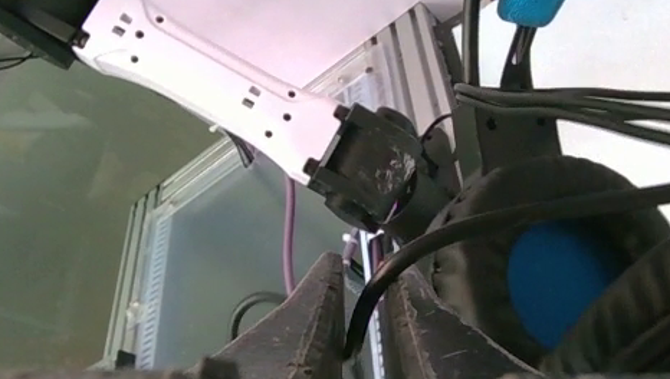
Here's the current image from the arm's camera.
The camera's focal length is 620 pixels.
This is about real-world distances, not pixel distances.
<question>How much distance lies between pixel [246, 216] and pixel [140, 213], point to point? Tell me briefly.</question>
<answer>Straight line: 294 millimeters.</answer>
<question>Is it the case that pixel [493, 172] is closer to the camera than pixel [144, 128]? Yes or no?</question>
<answer>Yes</answer>
<question>Report the depth difference of pixel [140, 213] with respect to pixel [429, 62]. Answer in a sentence.</question>
<answer>Pixel [140, 213] is 323 millimeters farther back.</answer>
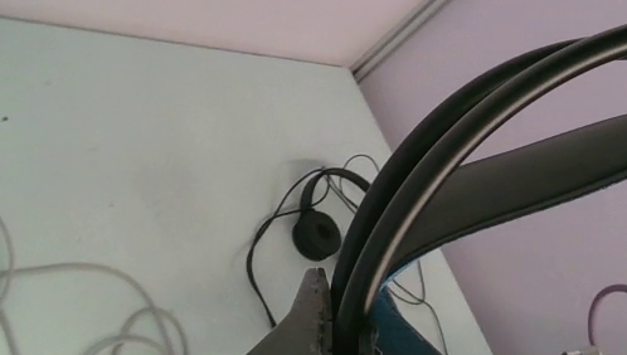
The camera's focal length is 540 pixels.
<question>How much distance lies between pixel [121, 350] and pixel [82, 205], point to point? Tell me briefly.</question>
<answer>Straight line: 161 millimeters.</answer>
<question>Is it the case that pixel [408, 118] is closer to the camera than pixel [460, 134]? Yes or no?</question>
<answer>No</answer>
<question>Report the depth difference of pixel [244, 84] with respect to pixel [82, 205]. Answer in a sentence.</question>
<answer>Pixel [244, 84] is 279 millimeters farther back.</answer>
